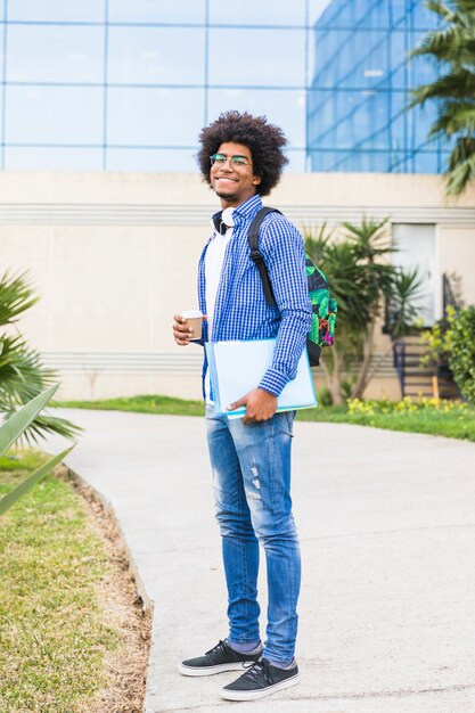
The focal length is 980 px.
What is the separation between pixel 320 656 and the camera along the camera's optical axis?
3.55m

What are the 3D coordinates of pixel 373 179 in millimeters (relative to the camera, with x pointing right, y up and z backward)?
(2769, 3619, -20016)

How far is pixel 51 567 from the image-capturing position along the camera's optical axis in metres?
5.05

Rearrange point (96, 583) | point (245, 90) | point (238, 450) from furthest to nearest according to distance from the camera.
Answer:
point (245, 90), point (96, 583), point (238, 450)

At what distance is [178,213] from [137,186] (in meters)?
1.02

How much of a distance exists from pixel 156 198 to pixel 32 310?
3365mm

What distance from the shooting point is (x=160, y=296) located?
19703 mm

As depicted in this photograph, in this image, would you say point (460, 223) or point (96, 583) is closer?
point (96, 583)

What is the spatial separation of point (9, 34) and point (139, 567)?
77.7 feet

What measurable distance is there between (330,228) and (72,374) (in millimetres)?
5964

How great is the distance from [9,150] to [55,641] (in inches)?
882

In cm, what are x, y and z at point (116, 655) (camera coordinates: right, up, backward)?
(-46, -114, -374)

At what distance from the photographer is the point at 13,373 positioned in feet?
25.5

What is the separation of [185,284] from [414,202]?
492 cm

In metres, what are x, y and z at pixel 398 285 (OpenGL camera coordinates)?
(2.90, 1.28, -17.67)

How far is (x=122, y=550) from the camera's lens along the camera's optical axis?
5.70 metres

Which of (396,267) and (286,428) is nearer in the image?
(286,428)

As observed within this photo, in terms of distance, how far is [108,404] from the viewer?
687 inches

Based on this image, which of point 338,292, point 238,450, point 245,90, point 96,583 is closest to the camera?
point 238,450

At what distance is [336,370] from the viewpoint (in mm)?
17438

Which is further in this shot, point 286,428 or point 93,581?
point 93,581

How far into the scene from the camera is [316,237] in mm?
18891

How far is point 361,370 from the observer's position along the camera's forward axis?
736 inches
